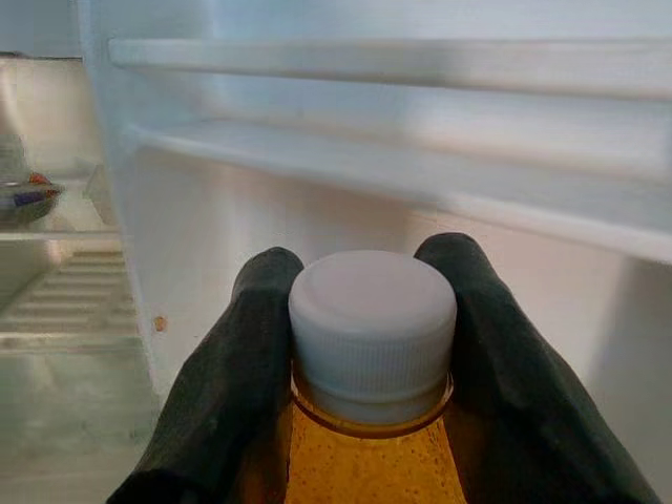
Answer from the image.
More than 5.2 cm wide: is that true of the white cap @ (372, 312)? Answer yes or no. No
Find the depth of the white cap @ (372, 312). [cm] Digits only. 6.5
